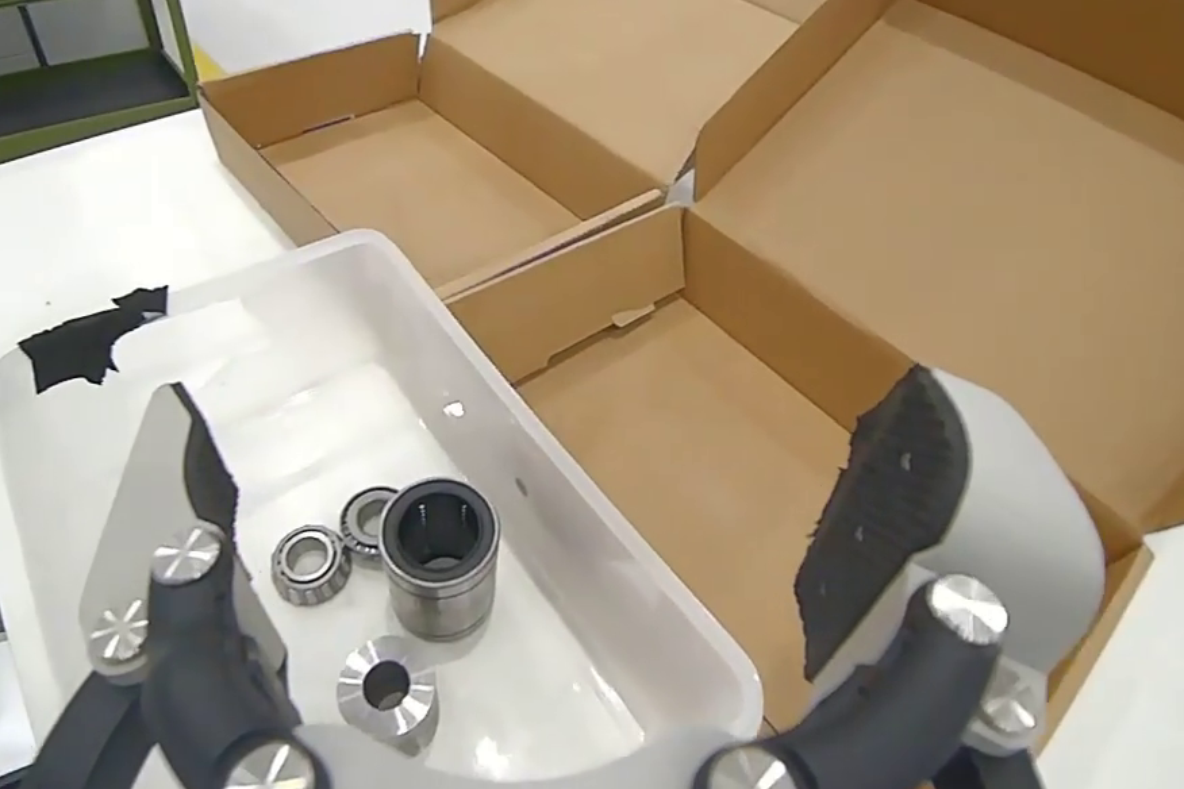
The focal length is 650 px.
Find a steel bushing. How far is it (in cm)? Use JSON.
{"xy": [438, 528], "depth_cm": 29.3}
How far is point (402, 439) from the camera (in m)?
0.384
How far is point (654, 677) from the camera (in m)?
0.273
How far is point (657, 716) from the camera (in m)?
0.283
